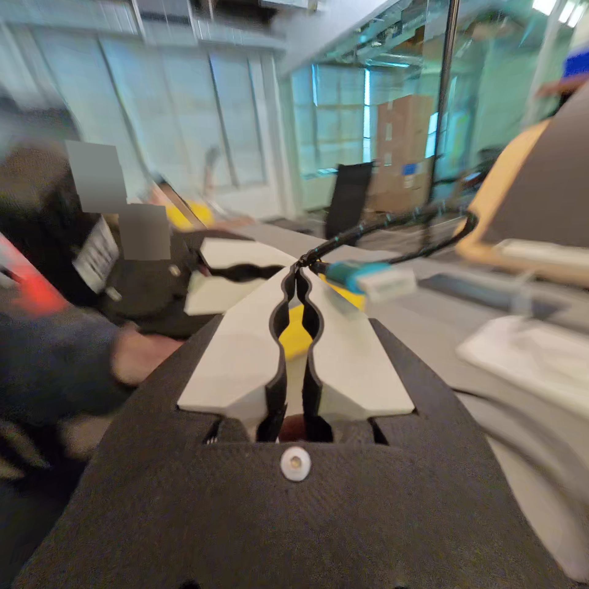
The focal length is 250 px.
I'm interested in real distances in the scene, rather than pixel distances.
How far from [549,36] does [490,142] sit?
5.422ft

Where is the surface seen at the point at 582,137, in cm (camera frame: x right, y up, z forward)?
(39.1, 21.4, 33.6)

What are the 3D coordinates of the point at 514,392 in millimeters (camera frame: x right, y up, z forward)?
(295, -131, 331)

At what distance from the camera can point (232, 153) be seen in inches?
189.70

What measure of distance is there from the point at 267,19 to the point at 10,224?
5.66 meters

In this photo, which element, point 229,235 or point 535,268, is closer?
point 229,235

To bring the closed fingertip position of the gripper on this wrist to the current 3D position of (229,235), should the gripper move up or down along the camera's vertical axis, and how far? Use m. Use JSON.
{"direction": "up", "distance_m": 0.032}

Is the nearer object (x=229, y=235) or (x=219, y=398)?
(x=219, y=398)

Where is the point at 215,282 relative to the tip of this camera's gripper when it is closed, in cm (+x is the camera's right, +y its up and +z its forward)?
(-5.6, -0.7, 2.2)

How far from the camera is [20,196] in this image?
10.1 cm

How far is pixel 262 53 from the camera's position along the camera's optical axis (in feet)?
14.02

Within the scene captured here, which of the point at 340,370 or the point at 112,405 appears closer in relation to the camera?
the point at 340,370

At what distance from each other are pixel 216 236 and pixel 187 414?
15.7 centimetres

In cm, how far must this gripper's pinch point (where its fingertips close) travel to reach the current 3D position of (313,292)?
4.6

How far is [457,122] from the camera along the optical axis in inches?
167.84

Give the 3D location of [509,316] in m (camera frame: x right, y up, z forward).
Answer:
(0.410, -0.042, 0.472)

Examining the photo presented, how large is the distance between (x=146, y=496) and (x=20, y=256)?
216.6 centimetres

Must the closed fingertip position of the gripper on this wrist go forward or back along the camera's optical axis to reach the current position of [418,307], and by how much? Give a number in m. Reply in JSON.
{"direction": "forward", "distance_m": 0.393}

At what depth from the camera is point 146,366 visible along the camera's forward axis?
21.5 cm

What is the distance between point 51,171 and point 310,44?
16.833ft

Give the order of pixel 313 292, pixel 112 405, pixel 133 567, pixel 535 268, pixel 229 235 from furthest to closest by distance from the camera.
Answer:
pixel 535 268 > pixel 112 405 > pixel 229 235 > pixel 313 292 > pixel 133 567

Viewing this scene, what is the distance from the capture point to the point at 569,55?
3.544 ft

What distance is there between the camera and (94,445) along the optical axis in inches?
13.89

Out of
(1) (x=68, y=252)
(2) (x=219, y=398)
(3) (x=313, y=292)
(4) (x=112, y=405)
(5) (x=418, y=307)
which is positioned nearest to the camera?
(2) (x=219, y=398)

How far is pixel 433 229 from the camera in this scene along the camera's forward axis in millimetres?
3401

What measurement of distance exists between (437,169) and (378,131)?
2562 mm

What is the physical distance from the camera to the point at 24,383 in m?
0.25
